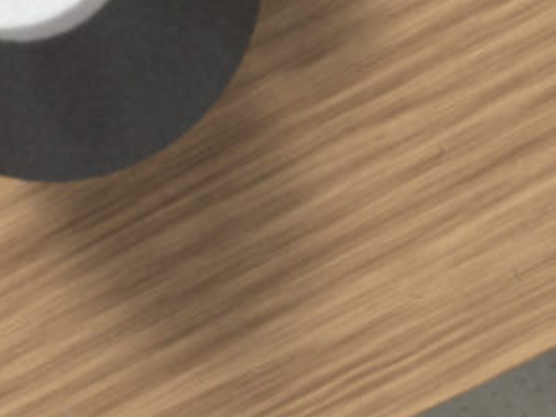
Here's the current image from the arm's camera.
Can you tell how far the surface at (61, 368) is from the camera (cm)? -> I'd estimate 23.1 centimeters.
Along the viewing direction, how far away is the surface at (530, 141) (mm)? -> 246 millimeters.
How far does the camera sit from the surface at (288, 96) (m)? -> Depth: 0.233 meters.
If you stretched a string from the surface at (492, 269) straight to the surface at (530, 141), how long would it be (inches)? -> About 1.5 inches apart.
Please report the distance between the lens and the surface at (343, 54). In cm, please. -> Around 23.5 centimeters.
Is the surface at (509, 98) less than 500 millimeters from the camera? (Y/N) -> Y.
